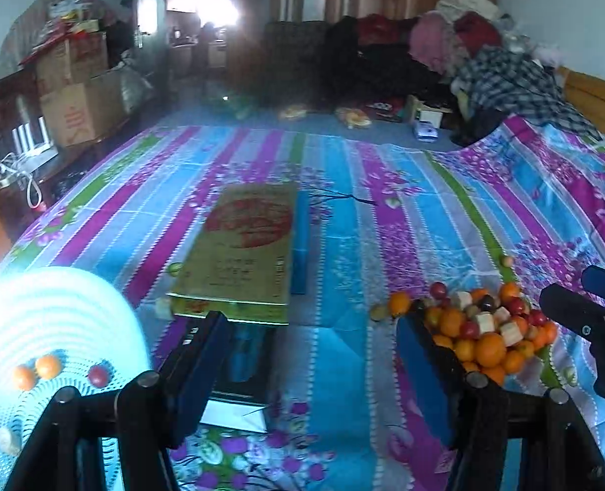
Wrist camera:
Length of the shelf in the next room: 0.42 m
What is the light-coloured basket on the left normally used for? Holding fruit or other small items
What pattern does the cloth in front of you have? It has colourful stripes in blue, purple, green and grey, with floral designs.
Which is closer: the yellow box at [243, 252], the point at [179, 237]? The nearer one is the yellow box at [243, 252].
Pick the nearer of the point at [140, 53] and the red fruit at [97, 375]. the red fruit at [97, 375]
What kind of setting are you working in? You can see a cluttered indoor room, with cardboard boxes and piled-up clothes or fabric in the background.
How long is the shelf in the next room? The shelf in the next room is 0.42 m long.
